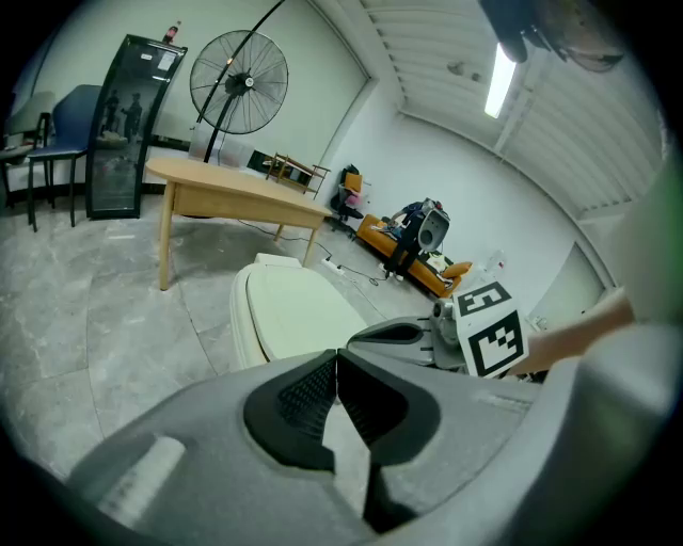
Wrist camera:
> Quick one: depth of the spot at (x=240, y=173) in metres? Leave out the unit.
0.78
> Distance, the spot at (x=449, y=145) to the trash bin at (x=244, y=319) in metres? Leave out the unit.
3.70
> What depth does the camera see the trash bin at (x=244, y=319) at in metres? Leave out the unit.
0.20
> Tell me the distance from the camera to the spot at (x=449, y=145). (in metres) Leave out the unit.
2.11
